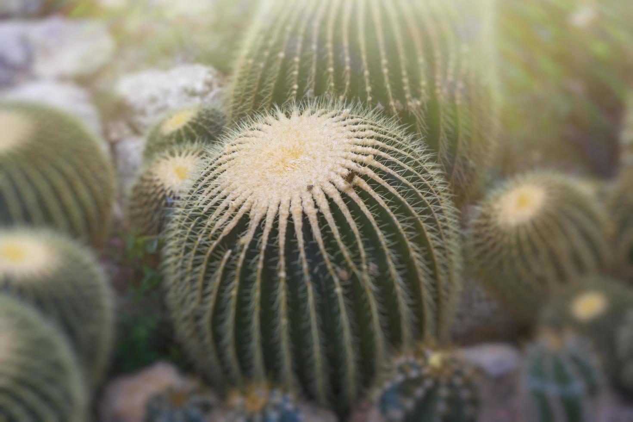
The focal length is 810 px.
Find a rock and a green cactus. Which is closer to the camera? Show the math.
Rock: at (493, 358), depth ≈ 139.7 cm
Green cactus: at (312, 252), depth ≈ 95.5 cm
Compare the depths: 95.5 < 139.7
Answer: green cactus
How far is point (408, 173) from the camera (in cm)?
92.9
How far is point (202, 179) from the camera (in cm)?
95.6
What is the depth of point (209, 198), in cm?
95.1
